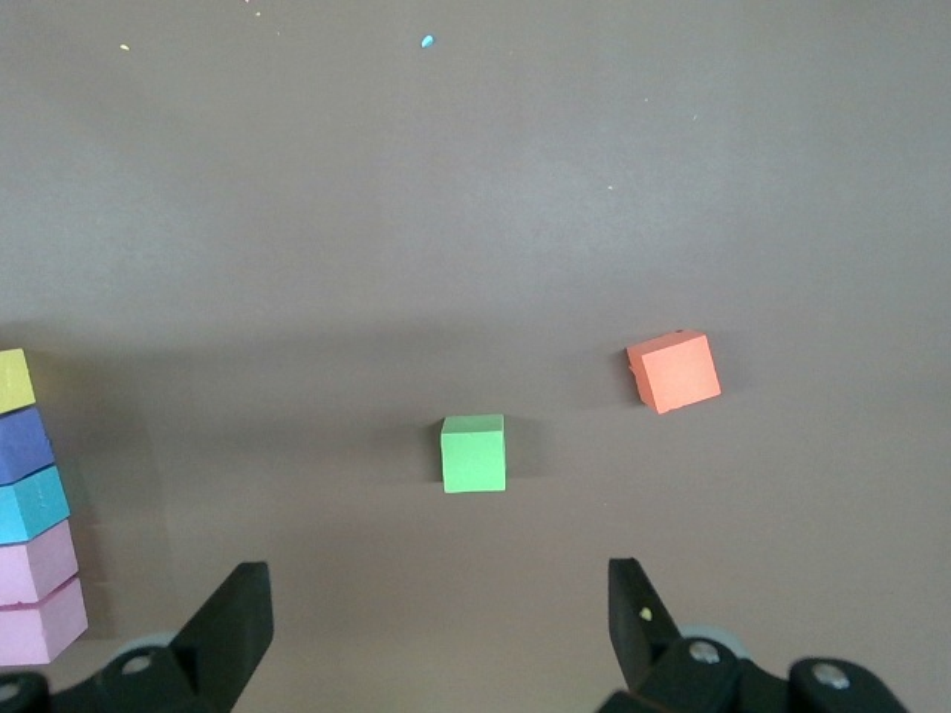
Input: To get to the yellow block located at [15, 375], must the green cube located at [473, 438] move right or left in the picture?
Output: left
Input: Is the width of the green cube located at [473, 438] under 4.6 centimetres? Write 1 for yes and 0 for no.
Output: 0
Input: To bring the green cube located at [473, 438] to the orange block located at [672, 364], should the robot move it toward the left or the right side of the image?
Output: right
